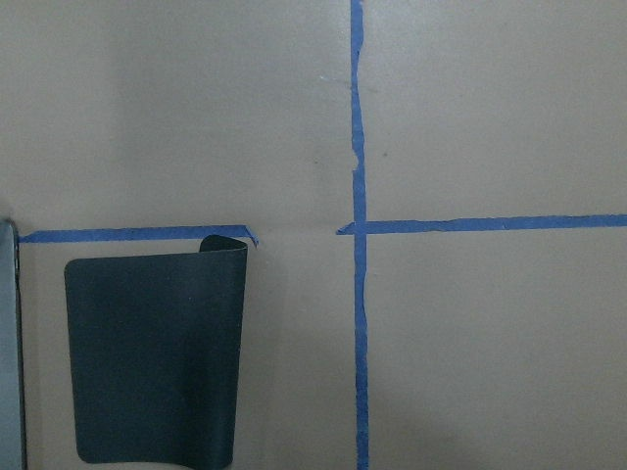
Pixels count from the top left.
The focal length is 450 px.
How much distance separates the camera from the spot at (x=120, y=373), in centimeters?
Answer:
35.1
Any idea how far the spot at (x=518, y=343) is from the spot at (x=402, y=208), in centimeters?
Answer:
14.2
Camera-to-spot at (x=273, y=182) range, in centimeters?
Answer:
35.4
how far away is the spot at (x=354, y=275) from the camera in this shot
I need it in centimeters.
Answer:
35.7
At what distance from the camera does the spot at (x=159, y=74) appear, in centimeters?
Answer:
35.1
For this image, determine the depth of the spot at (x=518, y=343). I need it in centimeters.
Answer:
35.9
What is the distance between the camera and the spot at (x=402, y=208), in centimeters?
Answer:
35.5
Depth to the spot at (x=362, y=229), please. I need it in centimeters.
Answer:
35.6
